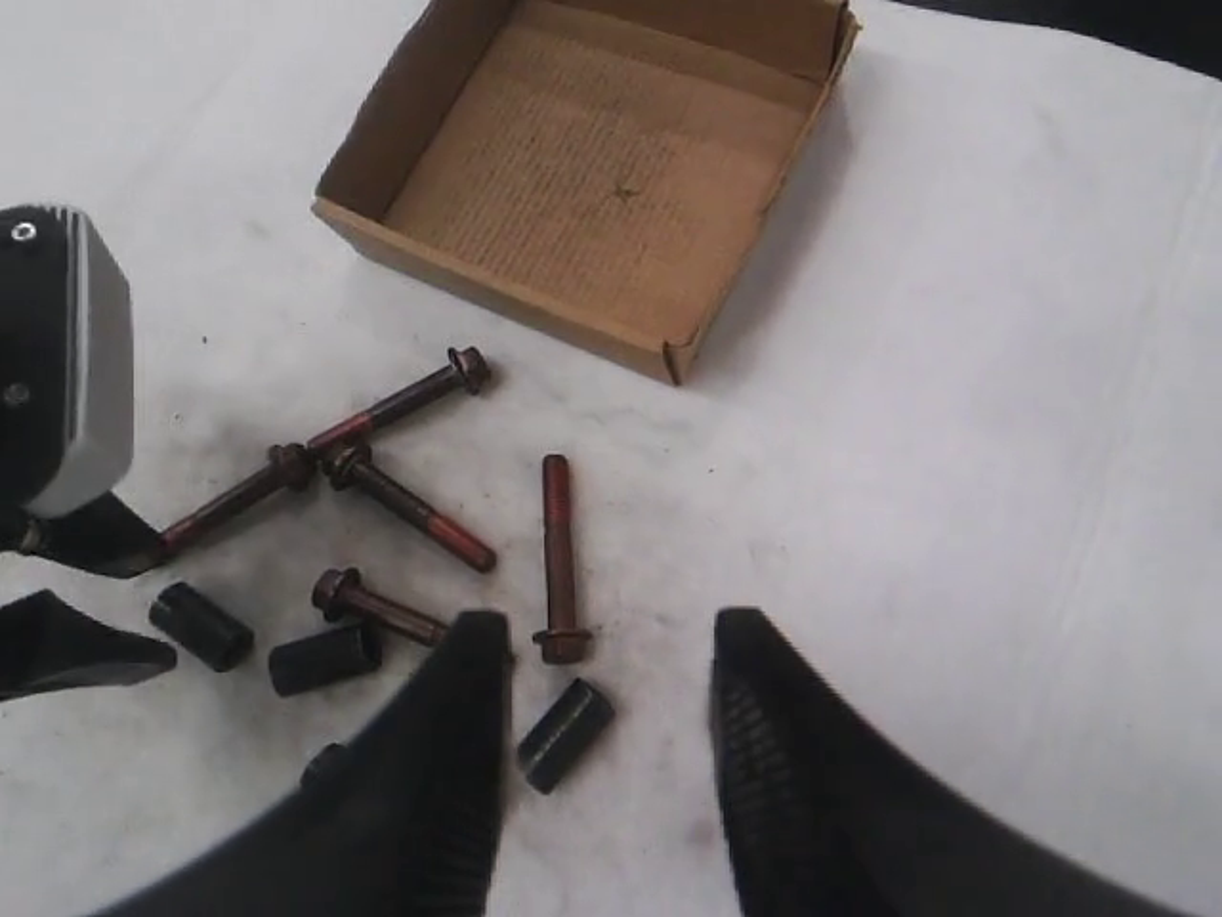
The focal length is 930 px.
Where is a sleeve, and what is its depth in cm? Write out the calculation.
Location: (564, 736)
Edges: (526, 779), (601, 692)
Size in pixels = sqrt((601 - 526)**2 + (779 - 692)**2) = 115 px
Physical size ~ 3.6 cm
Depth = focal length * physical size / size in pixels = 930 * 3.6 / 115 = 29.1 cm
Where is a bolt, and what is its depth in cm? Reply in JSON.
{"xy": [556, 556], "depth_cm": 32.8}
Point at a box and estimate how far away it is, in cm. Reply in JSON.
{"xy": [499, 287], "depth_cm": 33.3}
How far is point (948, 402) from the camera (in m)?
0.333
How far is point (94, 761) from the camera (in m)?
0.339
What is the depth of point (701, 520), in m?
0.333
